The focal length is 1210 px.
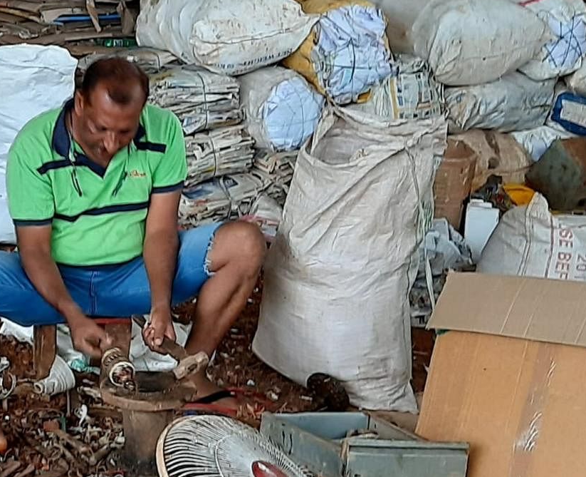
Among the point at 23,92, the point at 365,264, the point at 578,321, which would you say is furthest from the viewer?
the point at 23,92

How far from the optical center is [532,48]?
510 cm

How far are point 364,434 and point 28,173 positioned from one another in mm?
1075

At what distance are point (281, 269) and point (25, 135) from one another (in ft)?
2.75

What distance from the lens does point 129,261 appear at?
3.28 meters

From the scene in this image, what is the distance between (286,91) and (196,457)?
256cm

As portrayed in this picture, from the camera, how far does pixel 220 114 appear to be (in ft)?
15.5

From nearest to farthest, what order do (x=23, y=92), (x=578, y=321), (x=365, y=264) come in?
(x=578, y=321), (x=365, y=264), (x=23, y=92)

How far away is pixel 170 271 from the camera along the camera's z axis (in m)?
3.24

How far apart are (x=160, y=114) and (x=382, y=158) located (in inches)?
24.2

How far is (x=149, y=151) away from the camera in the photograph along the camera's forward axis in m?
3.23

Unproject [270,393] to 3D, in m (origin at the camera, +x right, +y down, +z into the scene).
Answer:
(-0.06, 0.45, 3.53)

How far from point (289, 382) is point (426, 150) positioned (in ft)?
2.62

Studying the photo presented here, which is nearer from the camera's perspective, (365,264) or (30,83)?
(365,264)

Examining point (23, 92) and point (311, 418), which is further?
point (23, 92)

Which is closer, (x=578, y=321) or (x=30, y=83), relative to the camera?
(x=578, y=321)

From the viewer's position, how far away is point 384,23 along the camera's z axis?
15.7 ft

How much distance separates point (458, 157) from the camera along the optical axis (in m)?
4.90

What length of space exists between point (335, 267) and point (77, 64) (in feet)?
6.06

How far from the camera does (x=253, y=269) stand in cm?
333

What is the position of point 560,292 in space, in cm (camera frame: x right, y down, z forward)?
(62, 13, 285)

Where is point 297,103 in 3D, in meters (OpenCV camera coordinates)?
(0.02, -0.52, 4.73)

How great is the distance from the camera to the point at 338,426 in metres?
2.98
